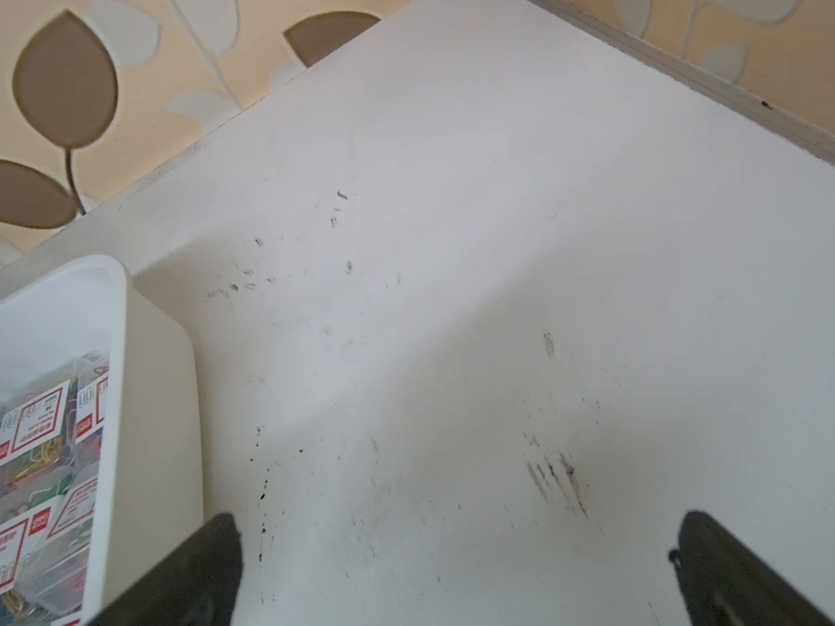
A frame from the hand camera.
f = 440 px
Q: lateral offset of the white storage box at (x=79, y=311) from the end effector's fingertips. [cm] No need to be exact. Positive means right.
-25

how far in front of the tool tip is the white storage box, along the approach
[cm] No need to be exact.
19

